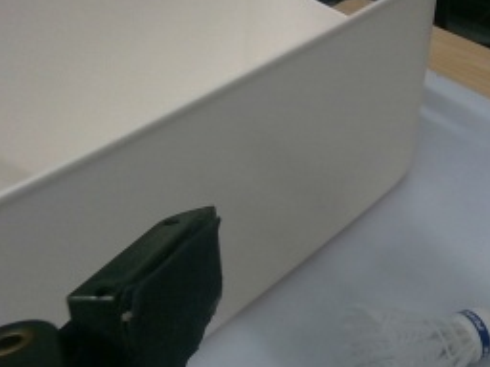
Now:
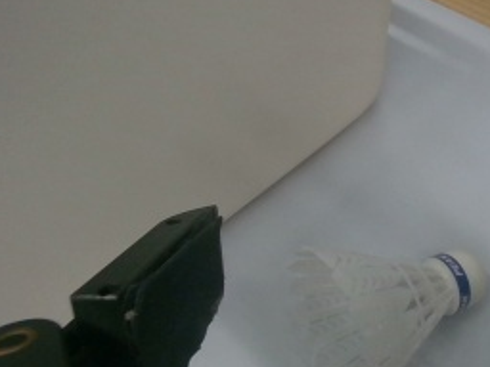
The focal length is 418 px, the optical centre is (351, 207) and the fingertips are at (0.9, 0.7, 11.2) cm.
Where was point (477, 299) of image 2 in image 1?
out of view
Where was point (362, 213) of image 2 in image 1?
[396, 274]
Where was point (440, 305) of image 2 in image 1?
[466, 355]
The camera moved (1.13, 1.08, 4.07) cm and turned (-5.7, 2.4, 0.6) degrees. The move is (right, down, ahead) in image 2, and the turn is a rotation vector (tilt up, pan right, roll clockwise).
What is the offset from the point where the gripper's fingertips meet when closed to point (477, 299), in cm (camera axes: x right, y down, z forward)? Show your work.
Same point in image 1: out of view, so can't triangulate
Depth ≈ 17.9 cm
Right of the camera = (x - centre x) × depth / focal length = (477 - 351) × 17.9 / 418 = 5.4 cm
Down from the camera = (y - centre y) × depth / focal length = (299 - 207) × 17.9 / 418 = 3.9 cm
From the fingertips = (right, down, depth) - fingertips = (5.4, 3.9, 17.9) - (0.9, 0.7, 11.2) = (4.5, 3.2, 6.7) cm
Between the fingers? no
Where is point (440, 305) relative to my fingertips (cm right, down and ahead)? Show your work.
Same point in image 1: (466, 355)
Lens distortion: small
With the camera's turn undone = (466, 355) rotated by (5.7, -2.4, -0.6) degrees = (446, 307)
Disparity in x = 446 - 440 = 6 px, too small to triangulate
Depth ≈ 16.6 cm
Right of the camera = (x - centre x) × depth / focal length = (440 - 351) × 16.6 / 418 = 3.5 cm
Down from the camera = (y - centre y) × depth / focal length = (305 - 207) × 16.6 / 418 = 3.9 cm
From the fingertips = (right, down, depth) - fingertips = (3.5, 3.9, 16.6) - (0.9, 0.7, 11.2) = (2.6, 3.2, 5.4) cm
Between the fingers? no
